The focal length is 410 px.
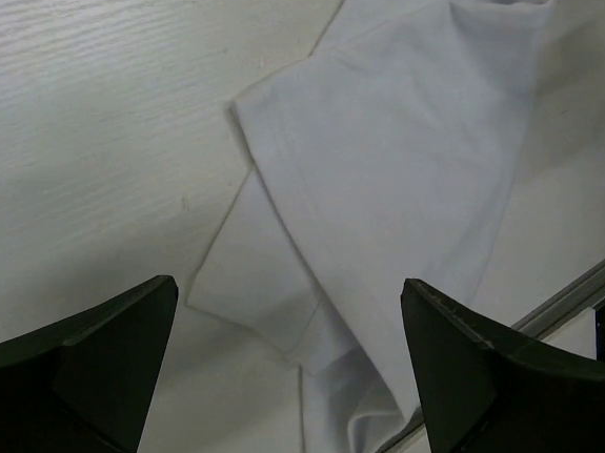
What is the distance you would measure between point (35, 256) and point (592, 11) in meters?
0.402

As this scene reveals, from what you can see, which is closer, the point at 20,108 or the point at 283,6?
the point at 20,108

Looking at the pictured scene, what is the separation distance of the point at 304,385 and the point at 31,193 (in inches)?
7.29

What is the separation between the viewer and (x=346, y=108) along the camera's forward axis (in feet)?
0.774

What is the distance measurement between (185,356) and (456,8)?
0.259 m

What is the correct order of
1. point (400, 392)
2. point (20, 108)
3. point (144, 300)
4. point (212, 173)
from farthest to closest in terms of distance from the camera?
1. point (400, 392)
2. point (212, 173)
3. point (20, 108)
4. point (144, 300)

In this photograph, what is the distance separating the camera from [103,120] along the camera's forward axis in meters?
0.183

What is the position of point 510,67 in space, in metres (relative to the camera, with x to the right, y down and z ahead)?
(0.144, -0.110, 0.287)

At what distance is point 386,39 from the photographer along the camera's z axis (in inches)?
9.42

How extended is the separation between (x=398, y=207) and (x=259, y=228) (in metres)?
0.094

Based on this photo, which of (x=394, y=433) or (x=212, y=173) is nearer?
(x=212, y=173)

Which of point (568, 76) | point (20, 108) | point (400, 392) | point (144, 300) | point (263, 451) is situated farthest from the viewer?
point (568, 76)

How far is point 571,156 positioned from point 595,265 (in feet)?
0.396

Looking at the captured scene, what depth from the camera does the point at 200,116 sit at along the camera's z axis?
202 mm

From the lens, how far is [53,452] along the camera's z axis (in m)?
0.078

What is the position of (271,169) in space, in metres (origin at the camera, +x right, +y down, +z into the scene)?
(-0.016, -0.030, 0.223)

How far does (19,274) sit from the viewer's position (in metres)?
0.179

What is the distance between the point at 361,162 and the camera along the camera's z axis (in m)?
0.247

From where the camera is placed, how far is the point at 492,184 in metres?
0.300

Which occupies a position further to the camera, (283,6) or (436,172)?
(436,172)

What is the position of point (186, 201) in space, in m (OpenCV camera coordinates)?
(-0.058, -0.012, 0.206)

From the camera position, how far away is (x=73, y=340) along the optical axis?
0.087m

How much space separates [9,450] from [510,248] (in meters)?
0.335
